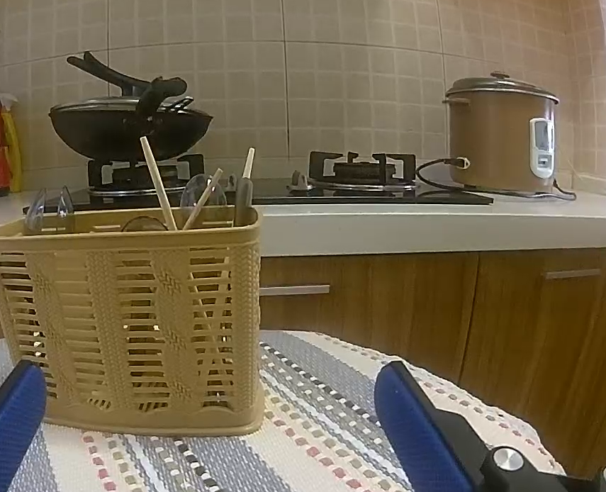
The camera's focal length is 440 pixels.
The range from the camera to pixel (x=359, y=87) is 107.9 centimetres.
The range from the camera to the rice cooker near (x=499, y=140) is 83.1 centimetres.
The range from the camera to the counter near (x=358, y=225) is 52.3 centimetres.
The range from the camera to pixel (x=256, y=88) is 103.3 centimetres.
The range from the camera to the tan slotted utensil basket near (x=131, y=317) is 24.4 centimetres.
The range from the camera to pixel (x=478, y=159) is 87.1 centimetres.
